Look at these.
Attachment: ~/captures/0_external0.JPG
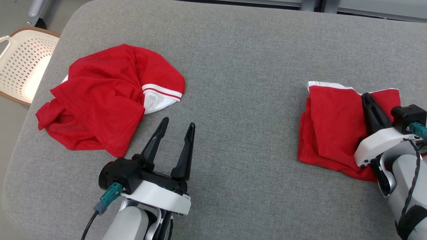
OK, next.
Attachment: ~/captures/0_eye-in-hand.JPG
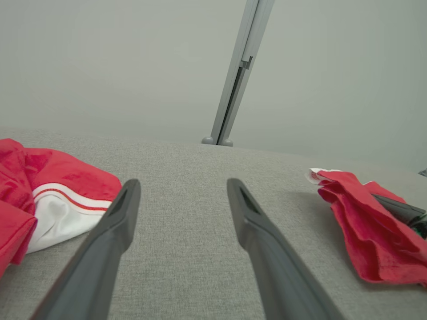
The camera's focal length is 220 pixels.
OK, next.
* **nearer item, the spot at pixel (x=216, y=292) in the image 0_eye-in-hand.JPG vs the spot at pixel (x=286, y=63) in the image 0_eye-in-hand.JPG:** the spot at pixel (x=216, y=292) in the image 0_eye-in-hand.JPG
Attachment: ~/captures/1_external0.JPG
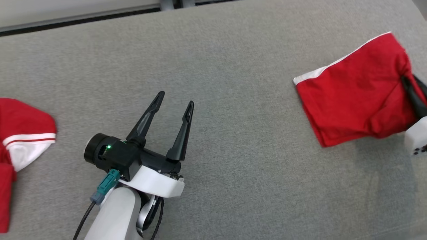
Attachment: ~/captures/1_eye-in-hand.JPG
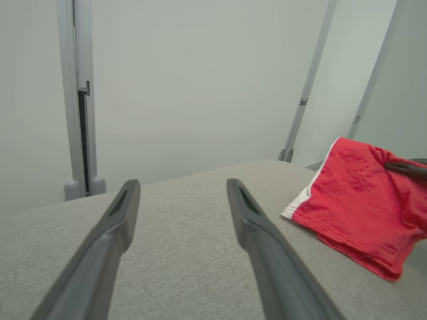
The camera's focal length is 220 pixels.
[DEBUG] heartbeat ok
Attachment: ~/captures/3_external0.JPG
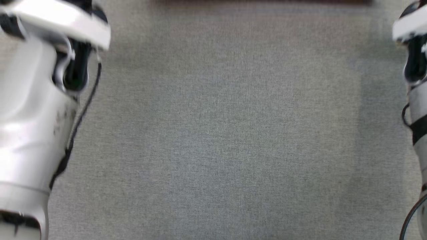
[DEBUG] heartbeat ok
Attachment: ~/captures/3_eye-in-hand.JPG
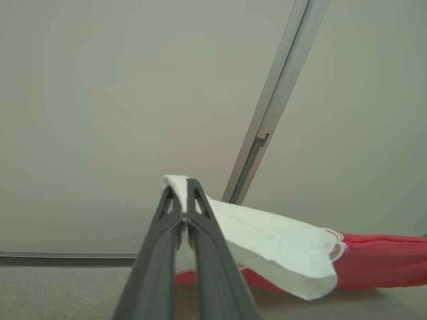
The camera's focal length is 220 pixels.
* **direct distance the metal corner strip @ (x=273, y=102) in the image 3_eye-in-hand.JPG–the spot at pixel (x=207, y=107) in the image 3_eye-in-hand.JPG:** 15.7 cm
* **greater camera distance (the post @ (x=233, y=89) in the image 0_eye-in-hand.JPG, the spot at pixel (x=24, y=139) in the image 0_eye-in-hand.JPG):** the post @ (x=233, y=89) in the image 0_eye-in-hand.JPG
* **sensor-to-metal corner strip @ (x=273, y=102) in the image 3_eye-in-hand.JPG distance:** 52.1 cm
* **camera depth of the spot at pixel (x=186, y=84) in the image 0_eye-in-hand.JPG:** 63.0 cm
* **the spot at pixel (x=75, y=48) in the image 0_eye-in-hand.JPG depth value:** 51.3 cm
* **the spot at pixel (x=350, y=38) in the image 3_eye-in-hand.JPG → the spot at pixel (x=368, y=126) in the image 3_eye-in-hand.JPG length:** 24.2 cm
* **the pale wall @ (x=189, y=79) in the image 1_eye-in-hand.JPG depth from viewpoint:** 67.5 cm
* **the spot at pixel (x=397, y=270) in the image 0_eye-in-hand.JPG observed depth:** 19.5 cm
